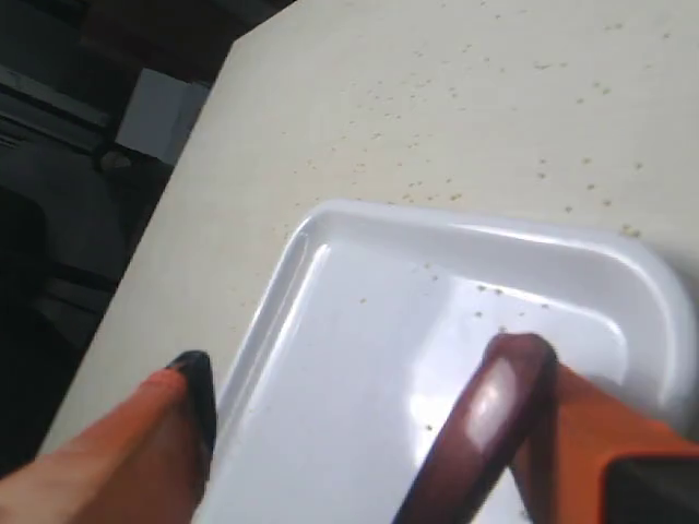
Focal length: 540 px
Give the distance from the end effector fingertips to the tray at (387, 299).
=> 81 mm
